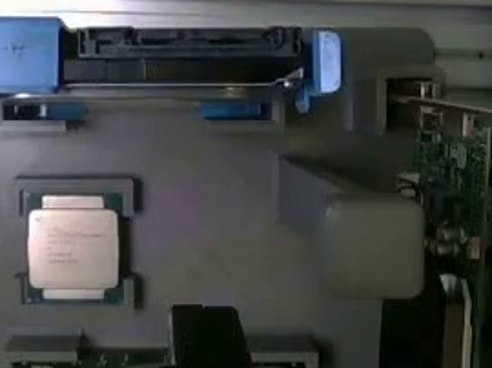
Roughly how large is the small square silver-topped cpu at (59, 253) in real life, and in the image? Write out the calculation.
Real size ≈ 4.2 cm
Opposite edges: (28, 253), (117, 253)
Size in the image = 117 − 28 = 89 px
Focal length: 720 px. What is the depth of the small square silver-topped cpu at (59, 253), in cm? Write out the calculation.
Depth = focal length × real size / size in the image = 720 × 4.2 / 89 = 34.0 cm
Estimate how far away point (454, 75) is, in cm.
35.0
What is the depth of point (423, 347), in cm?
28.9
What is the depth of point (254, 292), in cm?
34.8
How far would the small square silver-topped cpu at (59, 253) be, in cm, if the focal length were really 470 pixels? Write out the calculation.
Depth = focal length × real size / size in the image = 470 × 4.2 / 89 = 22.2 cm
